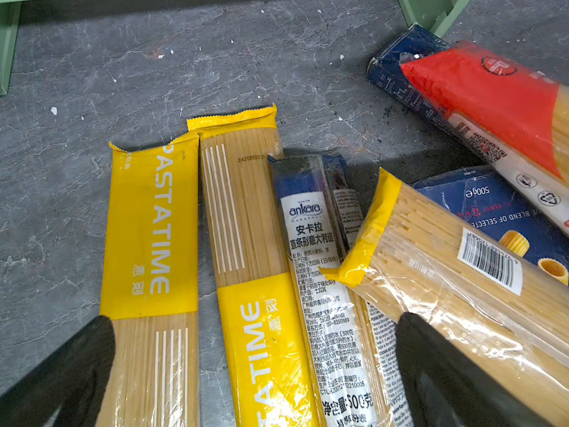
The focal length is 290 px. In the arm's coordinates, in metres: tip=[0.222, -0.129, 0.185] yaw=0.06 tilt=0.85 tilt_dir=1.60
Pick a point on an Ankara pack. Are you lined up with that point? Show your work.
Ankara pack: pixel (316, 247)
Spot straight below the gripper: (251, 311)
Error right in the image ≈ 0.053 m
Error up in the image ≈ 0.045 m
Image right, in the arm's axes = (cos(yaw), sin(yaw)) = (cos(0.06), sin(0.06)) = (0.998, 0.060)
Image up, in the arm's axes = (-sin(yaw), cos(yaw)) = (-0.060, 0.998)
Move = error right × image right + error up × image up = 0.053 × (0.998, 0.060) + 0.045 × (-0.060, 0.998) = (0.050, 0.048) m
Target = tip + move = (0.222, -0.129) + (0.050, 0.048) = (0.272, -0.081) m
Distance to move = √(0.050² + 0.048²) = 0.069 m
Lined up (within 0.02 m)? 0.069 ≥ 0.02, so no
